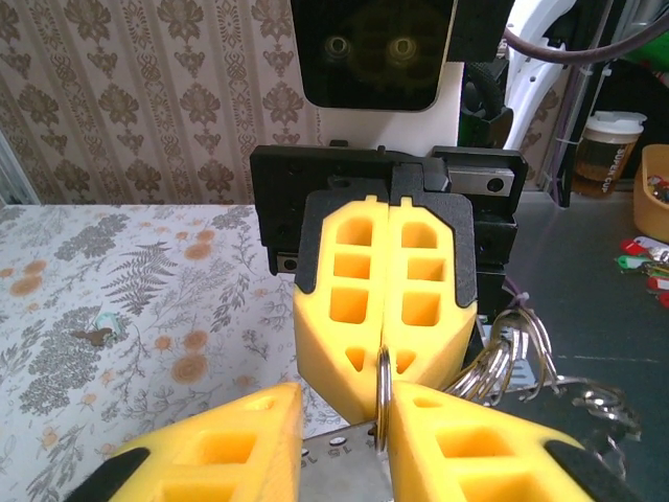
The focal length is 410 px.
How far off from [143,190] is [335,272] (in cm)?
78.7

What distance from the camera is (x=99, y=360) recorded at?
0.474 meters

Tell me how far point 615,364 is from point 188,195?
0.740 metres

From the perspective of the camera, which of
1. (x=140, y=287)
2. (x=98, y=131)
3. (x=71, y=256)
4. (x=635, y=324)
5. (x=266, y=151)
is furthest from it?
(x=98, y=131)

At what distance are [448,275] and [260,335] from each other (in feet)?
1.371

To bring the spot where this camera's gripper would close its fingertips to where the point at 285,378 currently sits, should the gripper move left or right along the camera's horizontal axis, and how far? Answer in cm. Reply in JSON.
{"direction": "left", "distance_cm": 6.0}

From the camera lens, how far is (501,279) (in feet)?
0.543

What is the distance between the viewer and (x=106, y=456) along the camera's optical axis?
0.387m

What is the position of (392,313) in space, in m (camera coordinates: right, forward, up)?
(0.014, 0.108, -0.016)

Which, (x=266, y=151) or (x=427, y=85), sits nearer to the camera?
(x=427, y=85)

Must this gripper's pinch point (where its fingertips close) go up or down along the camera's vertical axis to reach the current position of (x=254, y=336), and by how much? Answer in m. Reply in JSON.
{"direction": "down", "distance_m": 0.069}

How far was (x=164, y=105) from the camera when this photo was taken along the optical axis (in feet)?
2.256

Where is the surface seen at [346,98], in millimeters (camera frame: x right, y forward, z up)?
(3, 129, 49)

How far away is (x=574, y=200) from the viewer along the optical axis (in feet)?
2.383

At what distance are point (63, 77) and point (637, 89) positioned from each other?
1203 millimetres

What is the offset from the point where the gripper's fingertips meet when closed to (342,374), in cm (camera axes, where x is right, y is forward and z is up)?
(-0.1, 0.7, 0.4)

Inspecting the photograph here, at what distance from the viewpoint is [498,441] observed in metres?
0.068

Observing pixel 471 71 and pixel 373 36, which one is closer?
pixel 373 36

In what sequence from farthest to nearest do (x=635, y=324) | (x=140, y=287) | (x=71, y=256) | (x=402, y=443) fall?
(x=71, y=256)
(x=140, y=287)
(x=635, y=324)
(x=402, y=443)

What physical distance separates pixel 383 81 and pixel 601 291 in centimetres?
56.0

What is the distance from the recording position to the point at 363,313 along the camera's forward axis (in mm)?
115

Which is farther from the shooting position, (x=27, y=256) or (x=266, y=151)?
(x=27, y=256)

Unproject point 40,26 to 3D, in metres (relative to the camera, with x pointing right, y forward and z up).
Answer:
(-0.455, 0.616, 0.343)

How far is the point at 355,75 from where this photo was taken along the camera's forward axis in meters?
0.122

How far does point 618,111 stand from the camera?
27.32 inches

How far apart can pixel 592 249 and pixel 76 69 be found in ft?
2.841

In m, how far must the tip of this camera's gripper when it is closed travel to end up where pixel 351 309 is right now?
0.028
